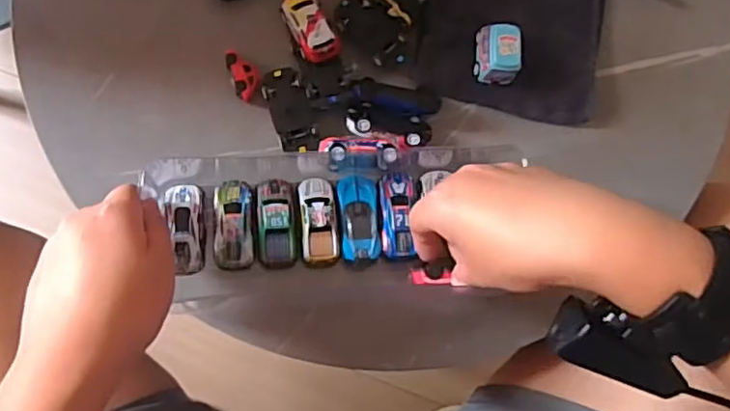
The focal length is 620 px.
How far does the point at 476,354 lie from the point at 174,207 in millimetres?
253

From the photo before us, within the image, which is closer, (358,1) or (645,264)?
(645,264)

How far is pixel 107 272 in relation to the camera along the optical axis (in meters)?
0.329

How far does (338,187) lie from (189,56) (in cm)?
15.9

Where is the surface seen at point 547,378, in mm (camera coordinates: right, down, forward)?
(152, 145, 542)

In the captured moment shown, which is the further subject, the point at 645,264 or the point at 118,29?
the point at 118,29

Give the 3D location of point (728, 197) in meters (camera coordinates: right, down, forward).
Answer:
(0.315, -0.008, 0.564)

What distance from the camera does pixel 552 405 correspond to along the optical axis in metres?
0.522

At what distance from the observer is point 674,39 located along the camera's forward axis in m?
0.524

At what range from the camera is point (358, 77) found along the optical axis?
1.573 feet

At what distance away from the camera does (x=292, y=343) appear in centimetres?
47.2

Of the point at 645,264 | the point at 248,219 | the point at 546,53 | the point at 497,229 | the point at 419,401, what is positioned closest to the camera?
the point at 645,264

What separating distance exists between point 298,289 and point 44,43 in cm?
27.2

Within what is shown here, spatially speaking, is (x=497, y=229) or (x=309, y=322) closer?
(x=497, y=229)

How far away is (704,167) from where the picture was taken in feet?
1.718

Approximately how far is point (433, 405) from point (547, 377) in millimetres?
331

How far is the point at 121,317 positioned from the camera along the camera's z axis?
1.072 feet

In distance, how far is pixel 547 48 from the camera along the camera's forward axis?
0.500 meters

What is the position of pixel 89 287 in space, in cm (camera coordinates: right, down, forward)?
(-14.8, 4.4, 32.4)

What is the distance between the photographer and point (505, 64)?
466 millimetres

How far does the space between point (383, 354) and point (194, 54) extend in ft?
0.907

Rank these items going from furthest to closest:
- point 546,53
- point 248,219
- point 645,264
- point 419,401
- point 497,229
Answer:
point 419,401
point 546,53
point 248,219
point 497,229
point 645,264

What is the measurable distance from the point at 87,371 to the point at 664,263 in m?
0.289
